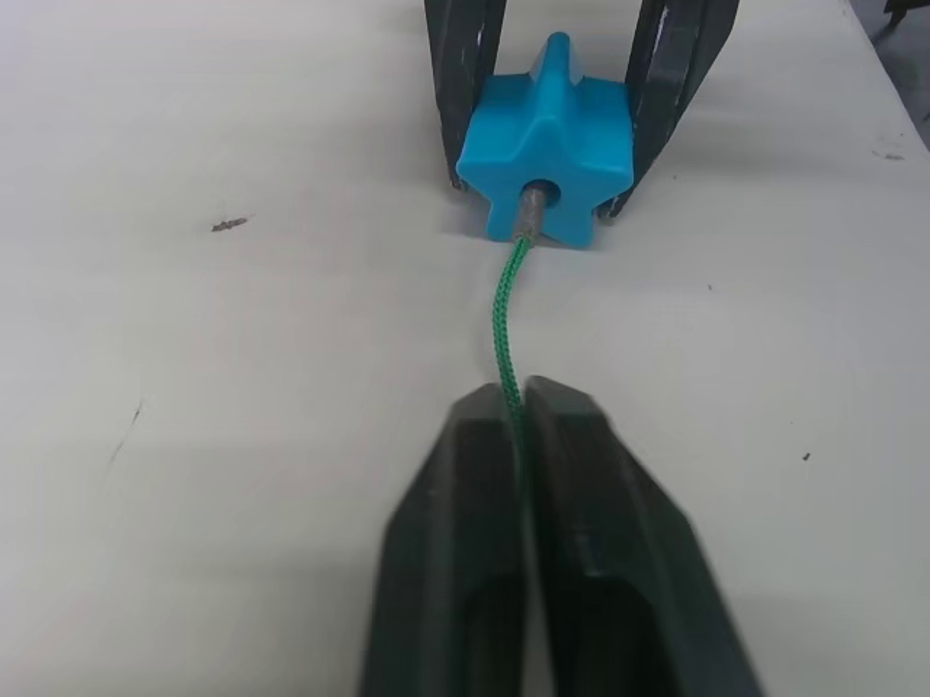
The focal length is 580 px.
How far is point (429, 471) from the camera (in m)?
0.072
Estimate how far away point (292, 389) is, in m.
0.102
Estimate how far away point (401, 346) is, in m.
0.106
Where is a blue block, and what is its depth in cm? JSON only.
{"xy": [550, 124], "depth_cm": 9.9}
